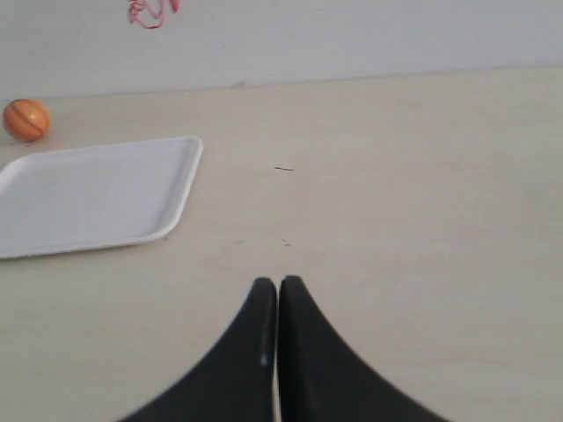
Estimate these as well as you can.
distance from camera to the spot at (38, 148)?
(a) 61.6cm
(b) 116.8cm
a
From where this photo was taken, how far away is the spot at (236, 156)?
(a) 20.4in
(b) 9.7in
a
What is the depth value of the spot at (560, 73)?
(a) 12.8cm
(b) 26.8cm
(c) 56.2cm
c
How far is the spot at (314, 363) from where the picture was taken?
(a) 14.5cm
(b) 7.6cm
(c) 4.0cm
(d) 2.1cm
b
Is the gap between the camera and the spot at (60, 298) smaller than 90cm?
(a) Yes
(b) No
a
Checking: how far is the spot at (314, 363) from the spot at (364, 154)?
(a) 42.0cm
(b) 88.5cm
a
